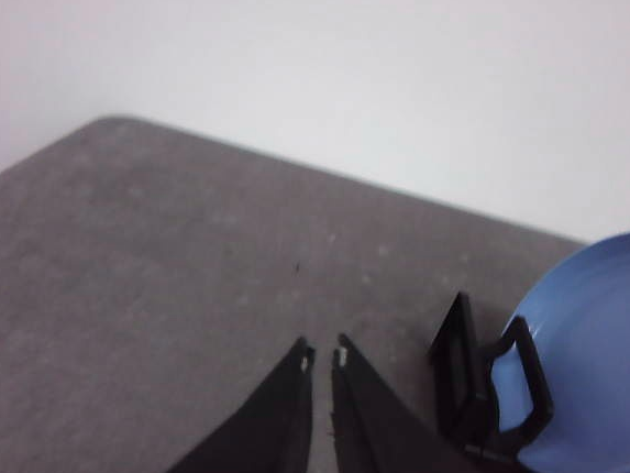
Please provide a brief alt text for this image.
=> Gripper above a grey surface with black and blue objects
Out of pixel (59, 304) and pixel (398, 322), which one is the farther away?
=> pixel (398, 322)
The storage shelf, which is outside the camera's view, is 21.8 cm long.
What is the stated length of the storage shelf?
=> The storage shelf is stated to be 21.8 cm long.
Farther one, the blue plate at (596, 365) or pixel (50, 160)?
=> pixel (50, 160)
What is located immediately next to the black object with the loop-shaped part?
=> A rounded blue object
What's the length of the vector from pixel (257, 17) to the blue plate at (596, 365)? I need it in centimetres. Roughly is fine.
=> 58
Determine the distance from pixel (83, 20) to pixel (50, 160). I need it in centimetres. Roughly is fine.
=> 25
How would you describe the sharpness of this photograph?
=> The photograph is rather soft and blurry, with little fine detail.
